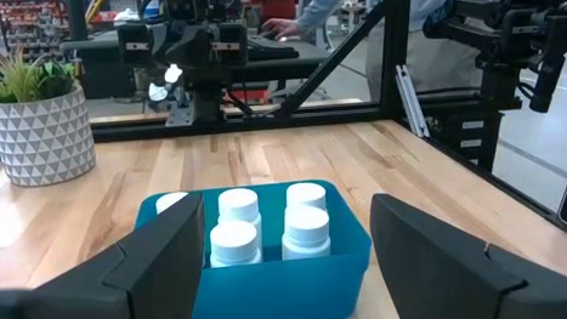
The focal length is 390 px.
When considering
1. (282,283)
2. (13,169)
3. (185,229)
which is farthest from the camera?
(13,169)

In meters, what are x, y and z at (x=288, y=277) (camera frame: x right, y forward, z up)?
(0.003, 0.338, -0.099)

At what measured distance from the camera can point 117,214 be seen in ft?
1.813

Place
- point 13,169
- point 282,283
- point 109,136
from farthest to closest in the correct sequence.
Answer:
point 109,136 > point 13,169 > point 282,283

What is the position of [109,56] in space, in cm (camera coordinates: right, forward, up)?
(-50.9, 110.2, 30.2)

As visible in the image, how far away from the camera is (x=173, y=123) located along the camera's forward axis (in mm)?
869

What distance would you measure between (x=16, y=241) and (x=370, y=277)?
0.443 metres

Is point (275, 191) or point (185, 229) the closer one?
point (185, 229)

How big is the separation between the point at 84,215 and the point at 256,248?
1.081ft

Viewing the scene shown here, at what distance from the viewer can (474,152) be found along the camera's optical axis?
3.231 feet

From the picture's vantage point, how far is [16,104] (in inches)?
21.41

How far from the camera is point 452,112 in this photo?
3.036 feet

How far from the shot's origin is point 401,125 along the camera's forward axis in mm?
936

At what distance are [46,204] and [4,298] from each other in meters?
0.648

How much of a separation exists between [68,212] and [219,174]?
246mm

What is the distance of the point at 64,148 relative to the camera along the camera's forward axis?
2.040 feet

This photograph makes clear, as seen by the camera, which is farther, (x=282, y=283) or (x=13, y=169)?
(x=13, y=169)

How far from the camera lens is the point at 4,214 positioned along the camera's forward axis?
1.819 ft

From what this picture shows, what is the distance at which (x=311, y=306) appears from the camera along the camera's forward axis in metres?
0.358

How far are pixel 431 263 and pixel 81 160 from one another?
2.295 ft

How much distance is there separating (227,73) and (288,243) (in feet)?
1.132

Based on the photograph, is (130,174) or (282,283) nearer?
(282,283)

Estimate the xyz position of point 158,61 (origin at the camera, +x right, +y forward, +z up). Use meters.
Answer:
(-0.186, 0.566, 0.146)
